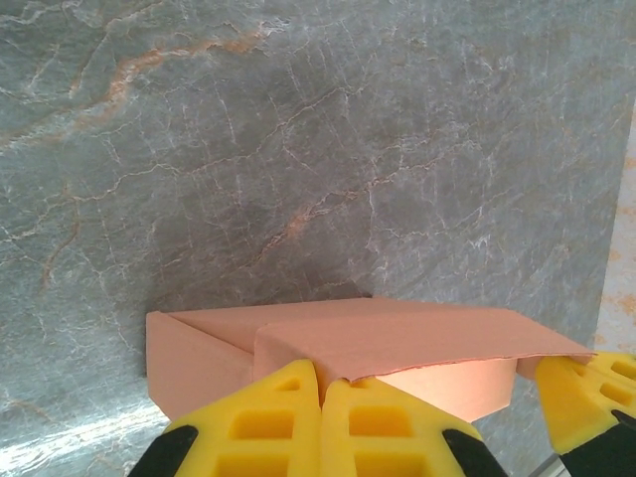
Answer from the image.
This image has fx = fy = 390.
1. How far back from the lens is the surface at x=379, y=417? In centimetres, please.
Maybe 7.1 centimetres.
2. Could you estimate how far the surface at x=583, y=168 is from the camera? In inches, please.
Depth: 18.4 inches.
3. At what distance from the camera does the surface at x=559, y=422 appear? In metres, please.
I'd estimate 0.168 metres.
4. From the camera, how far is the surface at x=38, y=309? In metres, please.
Looks like 0.161 metres.
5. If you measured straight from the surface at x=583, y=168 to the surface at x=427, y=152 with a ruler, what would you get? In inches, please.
Estimated: 11.8 inches.
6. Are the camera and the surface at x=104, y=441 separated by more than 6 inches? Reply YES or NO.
YES
